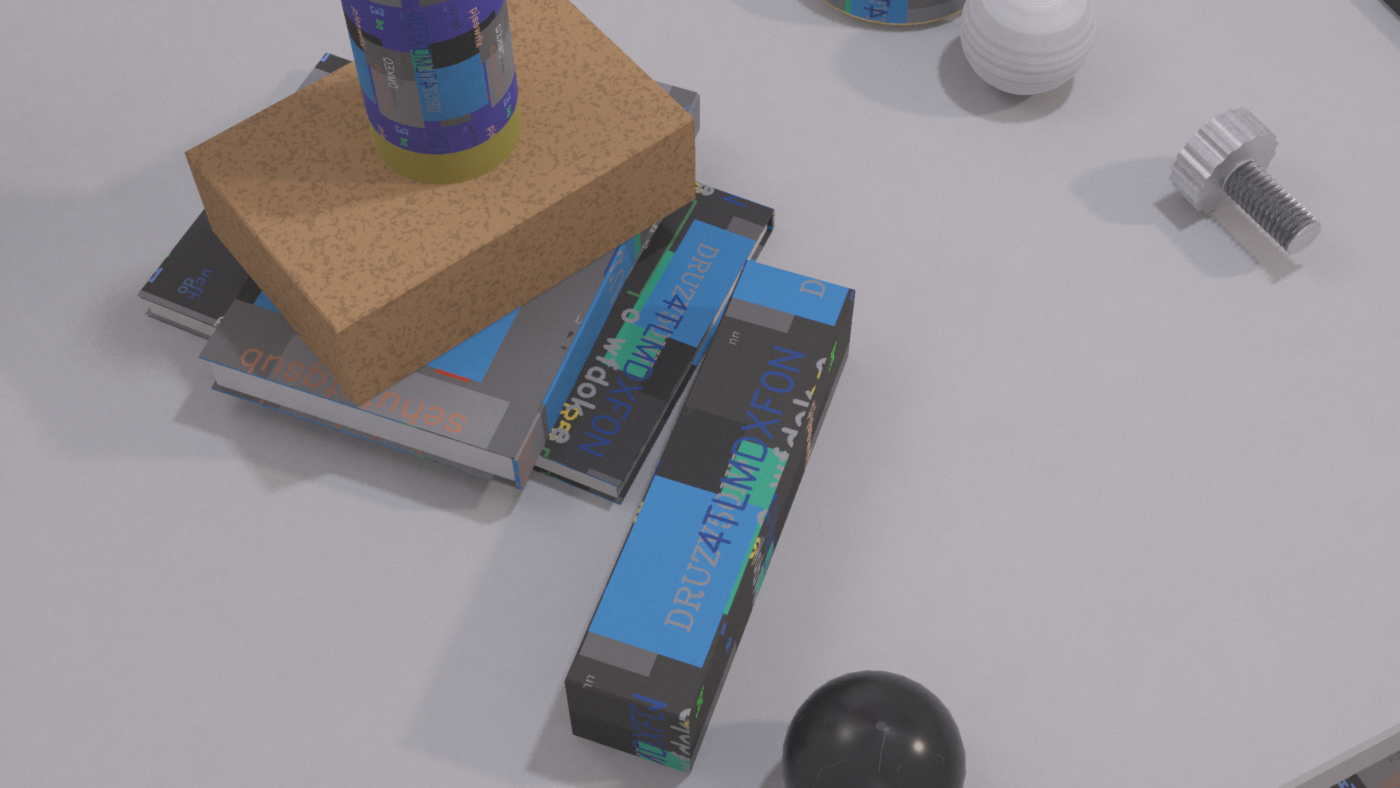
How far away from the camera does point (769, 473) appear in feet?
1.902

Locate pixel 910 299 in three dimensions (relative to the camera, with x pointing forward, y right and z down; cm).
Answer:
(66.9, 7.7, -3.5)

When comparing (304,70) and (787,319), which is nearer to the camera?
(787,319)

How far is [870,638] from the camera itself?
0.593m

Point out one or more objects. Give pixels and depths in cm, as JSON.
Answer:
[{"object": "box", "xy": [711, 519], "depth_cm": 57.1}]

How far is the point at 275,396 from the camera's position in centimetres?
62.4

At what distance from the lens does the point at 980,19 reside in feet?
2.274

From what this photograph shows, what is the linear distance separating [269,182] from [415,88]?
2.79 inches

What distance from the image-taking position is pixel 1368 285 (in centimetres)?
67.2

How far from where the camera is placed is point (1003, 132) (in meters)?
0.713

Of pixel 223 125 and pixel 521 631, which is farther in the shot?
pixel 223 125

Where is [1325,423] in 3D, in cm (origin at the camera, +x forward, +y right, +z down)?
(63.8, 21.9, 1.0)

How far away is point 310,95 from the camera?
623 mm

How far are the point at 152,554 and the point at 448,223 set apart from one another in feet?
0.493

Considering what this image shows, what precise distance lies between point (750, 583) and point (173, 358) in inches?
9.10

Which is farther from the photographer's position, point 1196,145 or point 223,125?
point 223,125

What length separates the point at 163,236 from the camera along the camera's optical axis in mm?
686

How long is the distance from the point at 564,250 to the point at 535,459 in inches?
2.82
